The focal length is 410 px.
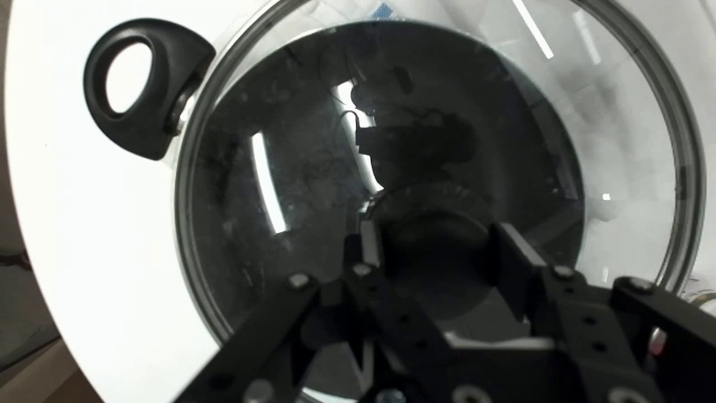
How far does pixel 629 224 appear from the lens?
13.57 inches

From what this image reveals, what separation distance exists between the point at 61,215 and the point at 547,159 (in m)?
0.407

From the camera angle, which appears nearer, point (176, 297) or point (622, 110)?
point (622, 110)

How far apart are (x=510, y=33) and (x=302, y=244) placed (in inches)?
9.21

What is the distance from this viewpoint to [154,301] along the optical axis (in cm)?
39.6

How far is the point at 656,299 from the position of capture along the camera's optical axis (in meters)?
0.113

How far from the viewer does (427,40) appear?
19.8 centimetres

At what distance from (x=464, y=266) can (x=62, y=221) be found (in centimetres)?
38.6

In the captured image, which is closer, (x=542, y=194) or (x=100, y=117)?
(x=542, y=194)

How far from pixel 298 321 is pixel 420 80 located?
13.7 centimetres

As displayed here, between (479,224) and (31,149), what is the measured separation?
39.7 centimetres

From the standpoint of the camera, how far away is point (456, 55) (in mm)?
199

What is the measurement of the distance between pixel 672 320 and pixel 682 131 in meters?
0.117

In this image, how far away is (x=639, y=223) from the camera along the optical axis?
13.54 inches

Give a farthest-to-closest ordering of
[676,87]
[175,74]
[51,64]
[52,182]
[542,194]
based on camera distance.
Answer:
[52,182] > [51,64] > [175,74] > [542,194] > [676,87]

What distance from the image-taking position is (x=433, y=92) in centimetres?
19.8

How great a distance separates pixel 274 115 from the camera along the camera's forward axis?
19.7 cm

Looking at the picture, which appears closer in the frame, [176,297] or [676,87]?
[676,87]

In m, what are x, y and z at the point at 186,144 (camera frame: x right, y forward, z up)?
(-0.084, 0.199, 0.029)

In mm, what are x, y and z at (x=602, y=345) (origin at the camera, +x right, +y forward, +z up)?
(53, 89, -31)

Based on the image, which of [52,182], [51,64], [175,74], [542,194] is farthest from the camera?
[52,182]

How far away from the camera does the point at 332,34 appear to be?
0.194 meters

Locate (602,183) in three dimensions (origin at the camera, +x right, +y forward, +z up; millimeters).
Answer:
(200, 337, 16)
